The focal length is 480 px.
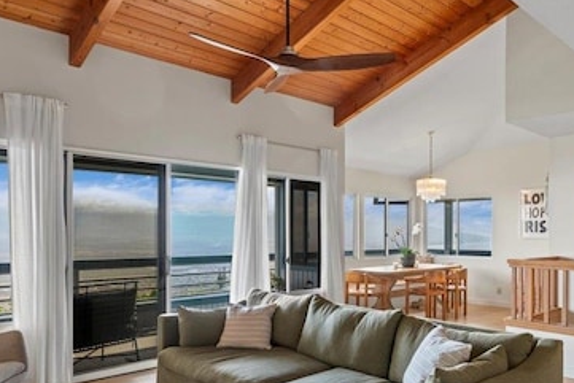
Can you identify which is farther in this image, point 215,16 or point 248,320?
point 215,16

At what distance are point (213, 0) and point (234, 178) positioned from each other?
1.88 m

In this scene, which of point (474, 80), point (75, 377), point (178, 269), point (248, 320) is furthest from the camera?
point (474, 80)

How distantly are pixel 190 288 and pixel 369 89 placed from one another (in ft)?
10.5

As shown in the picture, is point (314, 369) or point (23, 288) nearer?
point (314, 369)

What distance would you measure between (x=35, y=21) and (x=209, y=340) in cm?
300

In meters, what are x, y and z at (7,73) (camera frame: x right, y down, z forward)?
(-2.23, -0.93, 4.29)

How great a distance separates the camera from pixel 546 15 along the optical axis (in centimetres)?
256

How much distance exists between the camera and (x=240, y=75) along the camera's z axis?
548 centimetres

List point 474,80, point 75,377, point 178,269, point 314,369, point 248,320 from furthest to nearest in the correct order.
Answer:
point 474,80 > point 178,269 > point 75,377 > point 248,320 > point 314,369

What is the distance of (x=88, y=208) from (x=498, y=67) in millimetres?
5388

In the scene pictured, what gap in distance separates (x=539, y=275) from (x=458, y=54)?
3.22 meters

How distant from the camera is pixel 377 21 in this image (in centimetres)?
518

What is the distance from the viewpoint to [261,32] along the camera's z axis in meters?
5.09

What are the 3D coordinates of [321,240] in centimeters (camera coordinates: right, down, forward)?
(48, 66, 629)

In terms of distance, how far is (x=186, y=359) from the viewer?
348 centimetres

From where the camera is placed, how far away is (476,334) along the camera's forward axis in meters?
2.54

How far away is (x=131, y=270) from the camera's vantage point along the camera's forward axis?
485 centimetres

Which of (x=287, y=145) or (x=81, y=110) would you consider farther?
(x=287, y=145)

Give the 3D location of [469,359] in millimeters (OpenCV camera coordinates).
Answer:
(933, 858, 2316)

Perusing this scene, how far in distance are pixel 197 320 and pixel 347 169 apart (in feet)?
17.1

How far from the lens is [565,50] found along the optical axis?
14.1 feet

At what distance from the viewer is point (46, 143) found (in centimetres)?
432
